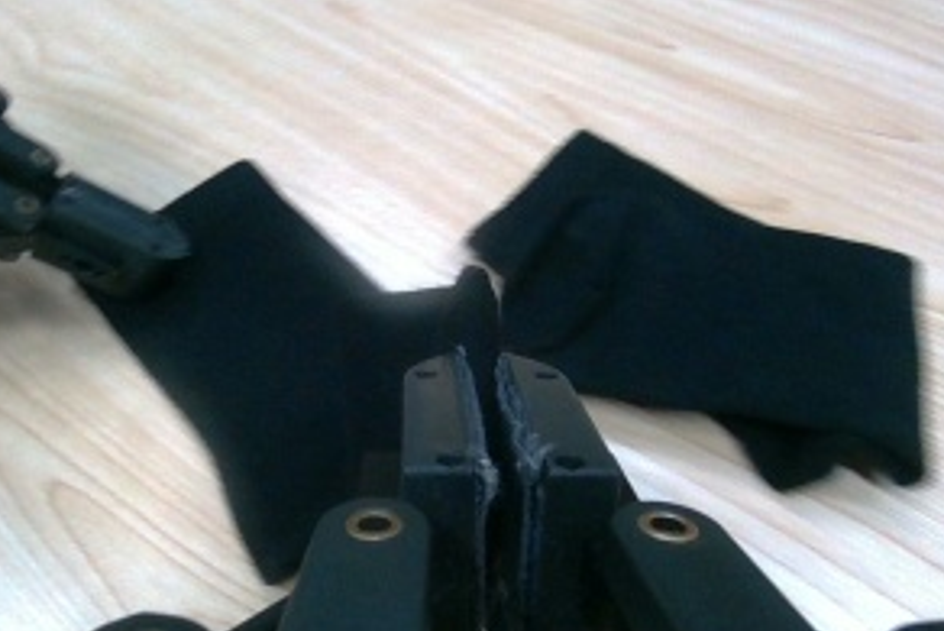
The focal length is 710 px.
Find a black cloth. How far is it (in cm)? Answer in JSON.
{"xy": [699, 312], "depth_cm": 20.6}
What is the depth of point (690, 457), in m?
0.19
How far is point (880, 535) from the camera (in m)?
0.18
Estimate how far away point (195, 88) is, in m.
0.29
